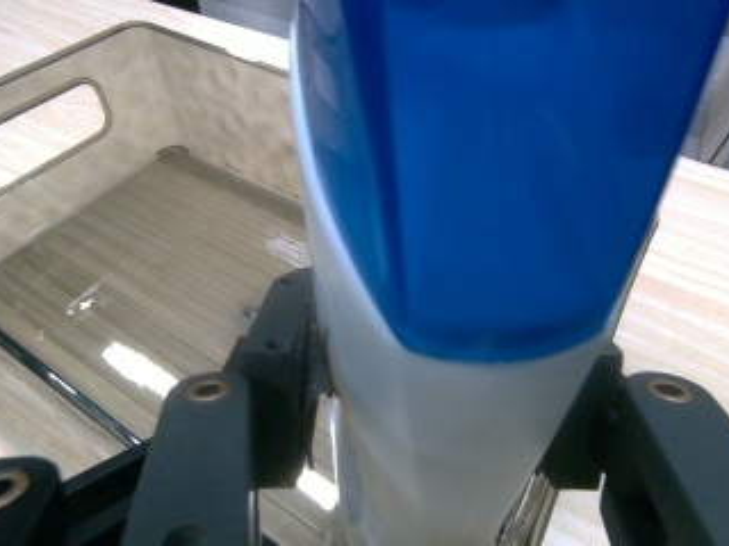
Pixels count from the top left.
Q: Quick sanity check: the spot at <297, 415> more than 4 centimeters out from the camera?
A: Yes.
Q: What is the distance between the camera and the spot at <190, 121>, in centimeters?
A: 28.8 centimeters.
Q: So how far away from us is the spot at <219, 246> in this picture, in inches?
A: 10.1 inches.
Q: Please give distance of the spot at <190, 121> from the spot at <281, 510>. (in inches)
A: 8.6 inches.
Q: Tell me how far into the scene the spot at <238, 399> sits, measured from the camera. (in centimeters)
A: 6.7 centimeters.
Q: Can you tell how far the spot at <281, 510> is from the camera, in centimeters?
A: 17.4 centimeters.
